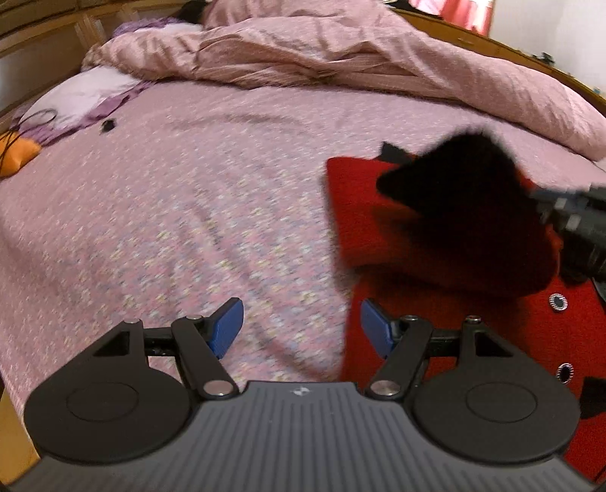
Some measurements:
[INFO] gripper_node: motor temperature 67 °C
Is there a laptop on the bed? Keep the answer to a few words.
No, there isn't one.
Work out how far the spot at pixel (251, 13) is from the camera's viewpoint. [mm] Answer in a sentence.
From the lens, the spot at pixel (251, 13) is about 860 mm away.
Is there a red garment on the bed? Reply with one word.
Yes
If you measured from the camera, would the spot at pixel (520, 97) or the spot at pixel (83, 326) be closer? Answer in a sentence.
In the comparison between the spot at pixel (520, 97) and the spot at pixel (83, 326), the closer to the camera is the spot at pixel (83, 326).
Is the floral bedsheet at (189, 212) or the spot at pixel (476, 107) the nearer one? Answer in a sentence.
The floral bedsheet at (189, 212) and the spot at pixel (476, 107) differ in depth, and the closer of them is the floral bedsheet at (189, 212).
What's the 3D distance the floral bedsheet at (189, 212) to the spot at pixel (346, 256) in mm? Answer in a sentence.
The floral bedsheet at (189, 212) and the spot at pixel (346, 256) sit about 153 mm from each other.
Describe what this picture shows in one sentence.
A black gripper with blue fingertips is in front of a bed with pink floral bedding, where a red and black garment lies partly folded.
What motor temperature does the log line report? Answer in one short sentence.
The log reports a motor temperature of 67 °C.
